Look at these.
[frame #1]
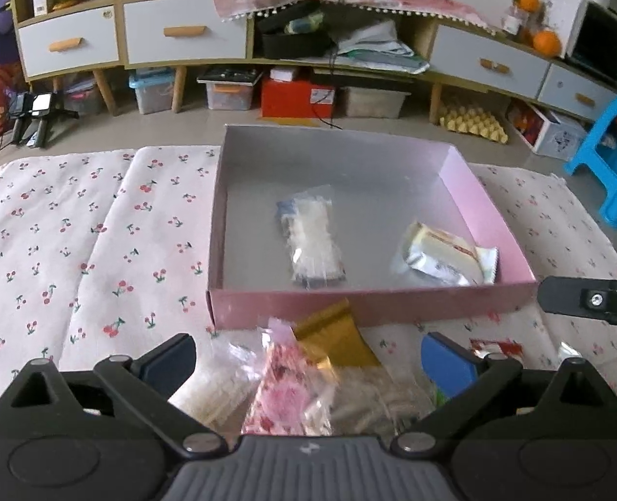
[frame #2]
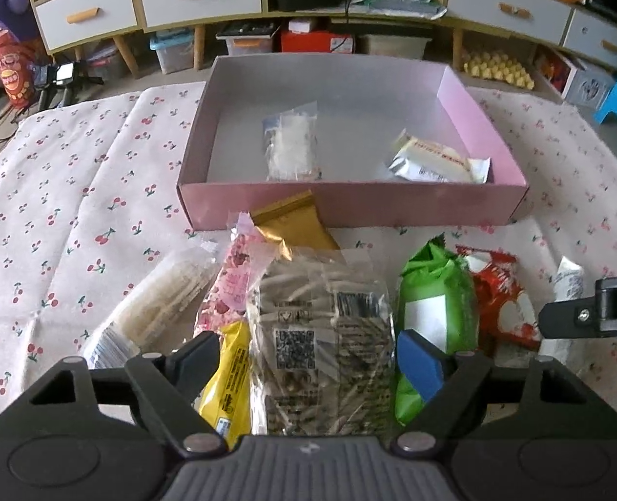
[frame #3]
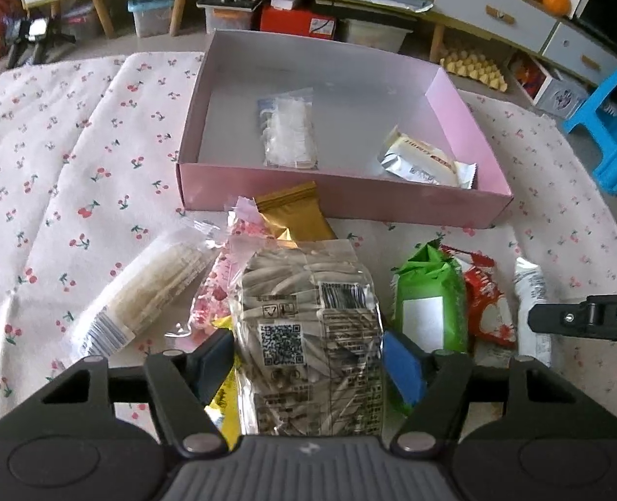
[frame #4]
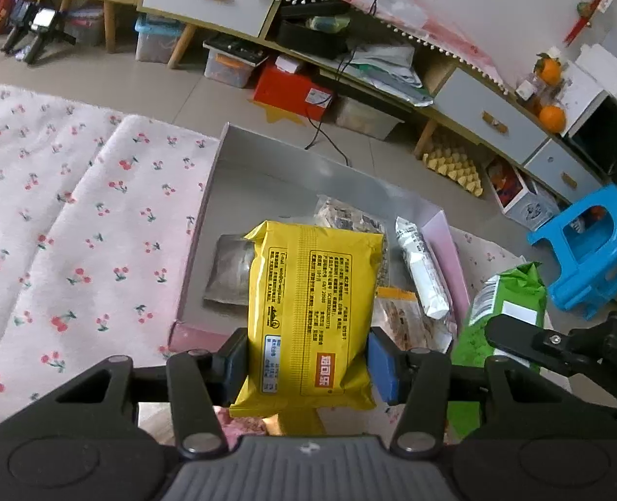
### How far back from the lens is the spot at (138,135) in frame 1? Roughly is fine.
38 in

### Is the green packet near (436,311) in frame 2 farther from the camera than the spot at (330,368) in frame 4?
yes

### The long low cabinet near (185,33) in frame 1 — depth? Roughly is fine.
33 in

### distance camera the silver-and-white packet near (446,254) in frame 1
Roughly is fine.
12 in

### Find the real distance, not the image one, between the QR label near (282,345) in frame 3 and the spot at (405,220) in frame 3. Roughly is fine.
7 in

